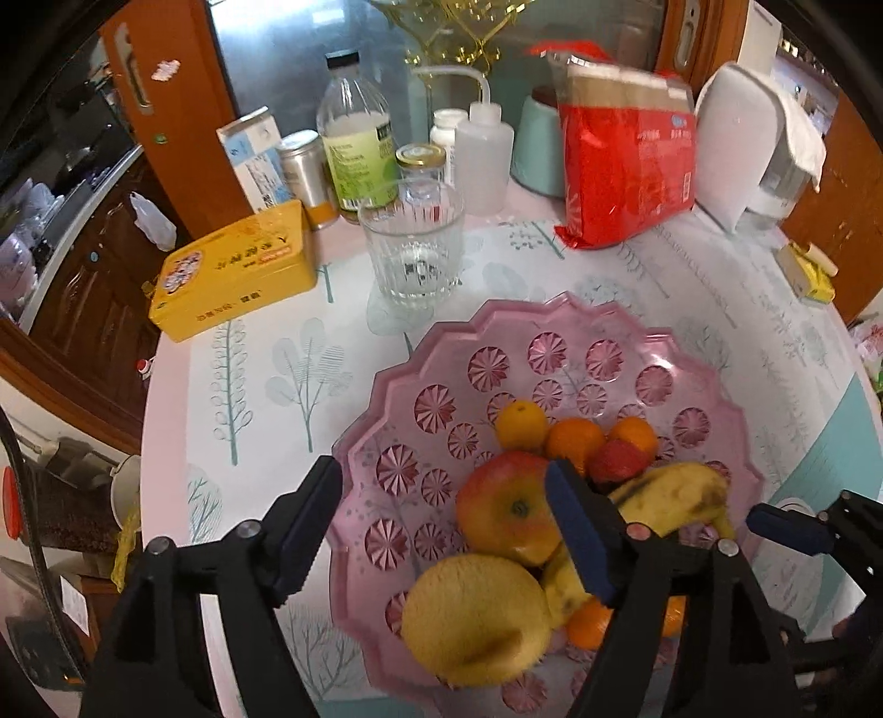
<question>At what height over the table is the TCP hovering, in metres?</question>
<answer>0.101 meters</answer>
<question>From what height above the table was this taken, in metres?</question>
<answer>0.233 meters</answer>
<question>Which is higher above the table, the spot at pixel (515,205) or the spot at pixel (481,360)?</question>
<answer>the spot at pixel (481,360)</answer>
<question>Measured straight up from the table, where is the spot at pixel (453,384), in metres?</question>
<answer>0.045 meters</answer>
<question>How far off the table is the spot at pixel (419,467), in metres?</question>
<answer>0.034 meters</answer>
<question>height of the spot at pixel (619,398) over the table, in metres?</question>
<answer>0.028 meters</answer>
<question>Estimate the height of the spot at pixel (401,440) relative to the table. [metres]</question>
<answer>0.047 meters</answer>
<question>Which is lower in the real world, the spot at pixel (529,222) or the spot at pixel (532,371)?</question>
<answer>the spot at pixel (529,222)</answer>
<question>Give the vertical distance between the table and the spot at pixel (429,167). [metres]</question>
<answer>0.052 meters</answer>
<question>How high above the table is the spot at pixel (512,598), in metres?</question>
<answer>0.088 meters</answer>
